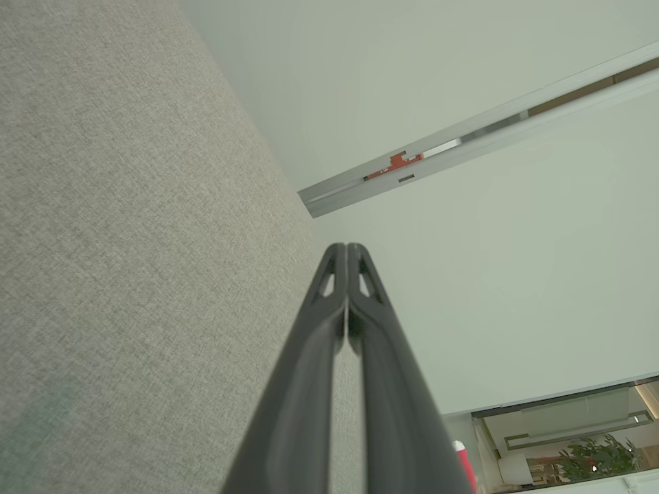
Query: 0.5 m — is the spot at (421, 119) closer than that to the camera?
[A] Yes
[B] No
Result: B
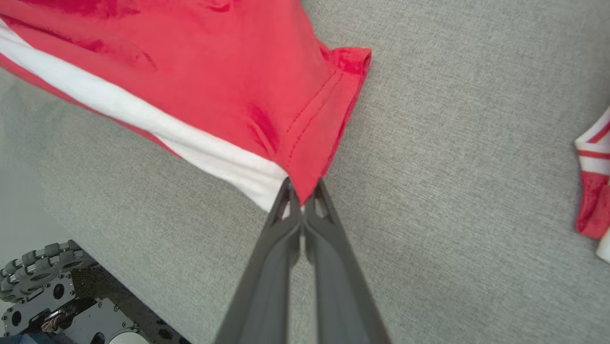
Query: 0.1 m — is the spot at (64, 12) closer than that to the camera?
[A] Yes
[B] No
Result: B
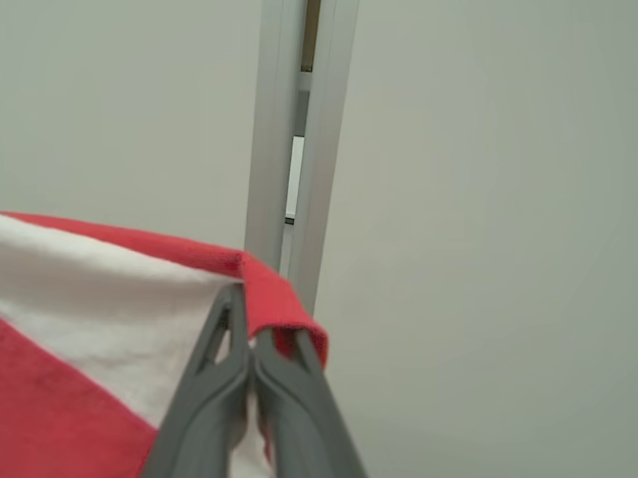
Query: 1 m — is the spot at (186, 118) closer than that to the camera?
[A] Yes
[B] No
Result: A
